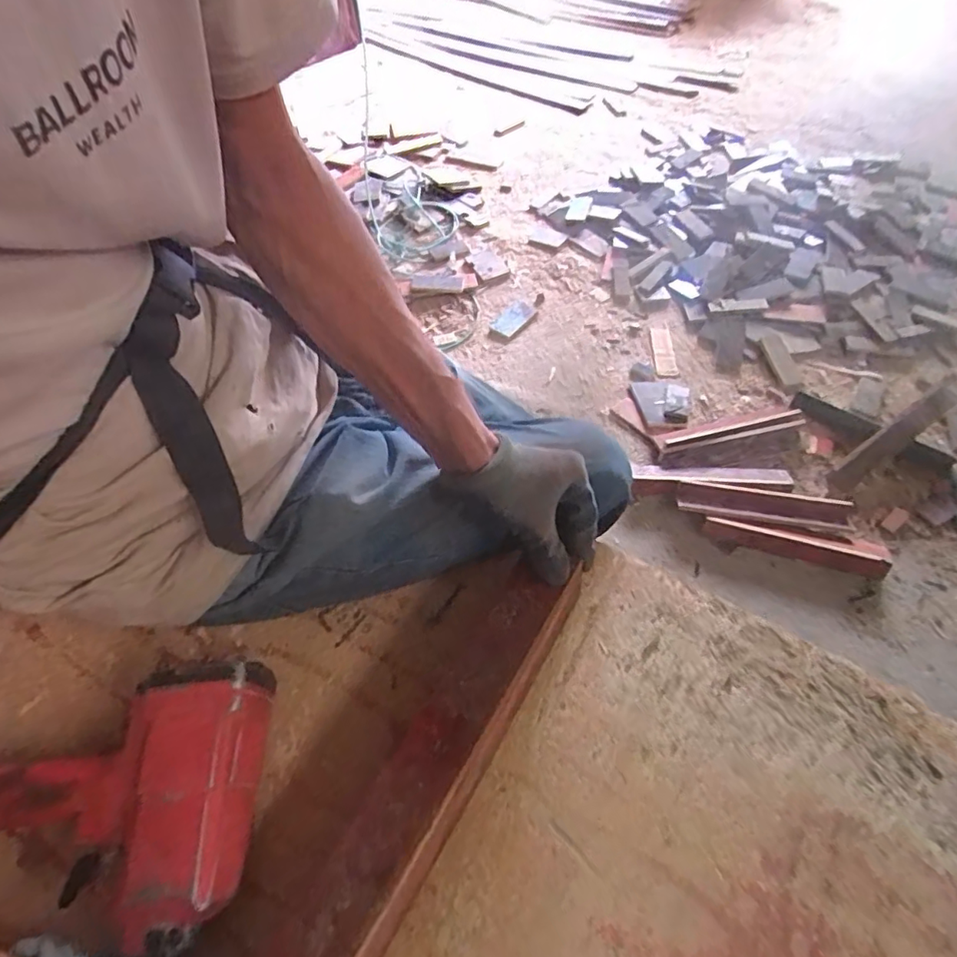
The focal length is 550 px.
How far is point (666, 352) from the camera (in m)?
1.635
